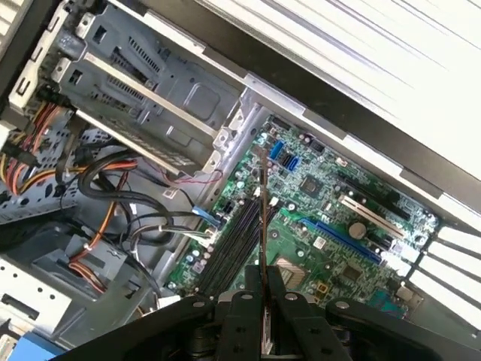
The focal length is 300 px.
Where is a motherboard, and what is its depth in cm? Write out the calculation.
Pixel: (346, 235)
Opposite edges: (219, 199), (404, 312)
Size in pixels = √((404 - 219)² + (312 - 199)²) = 217 px
Physical size ≈ 24.7 cm
Depth = focal length · physical size / size in pixels = 300 · 24.7 / 217 = 34.1 cm
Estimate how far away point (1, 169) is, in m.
0.21
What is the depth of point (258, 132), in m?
0.35
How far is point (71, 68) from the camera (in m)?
0.21
